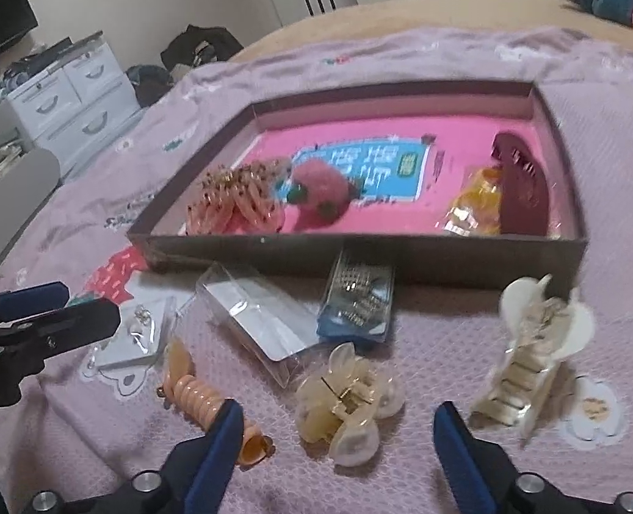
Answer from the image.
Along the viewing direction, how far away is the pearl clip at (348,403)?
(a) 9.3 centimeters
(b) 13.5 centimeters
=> (b) 13.5 centimeters
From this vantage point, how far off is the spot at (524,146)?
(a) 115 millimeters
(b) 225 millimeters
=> (b) 225 millimeters
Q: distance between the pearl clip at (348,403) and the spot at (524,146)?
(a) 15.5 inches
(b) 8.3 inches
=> (b) 8.3 inches
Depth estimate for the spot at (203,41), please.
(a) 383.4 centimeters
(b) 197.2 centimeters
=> (b) 197.2 centimeters
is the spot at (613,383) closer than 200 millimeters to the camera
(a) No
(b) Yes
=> (b) Yes
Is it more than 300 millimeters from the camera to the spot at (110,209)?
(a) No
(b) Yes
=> (b) Yes
